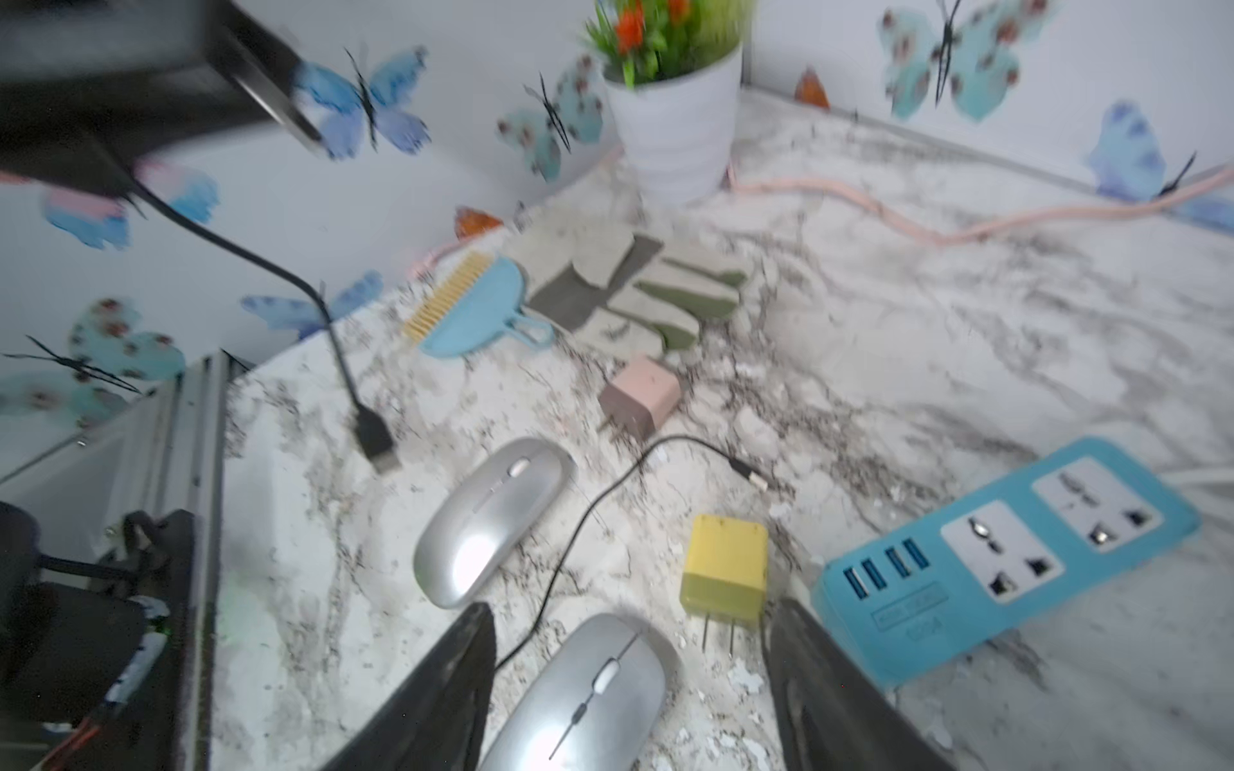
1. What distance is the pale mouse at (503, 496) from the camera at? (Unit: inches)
Around 11 inches.
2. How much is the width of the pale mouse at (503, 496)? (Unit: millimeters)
Close to 52 millimeters.
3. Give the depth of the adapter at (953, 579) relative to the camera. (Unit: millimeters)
Its depth is about 190 millimeters.
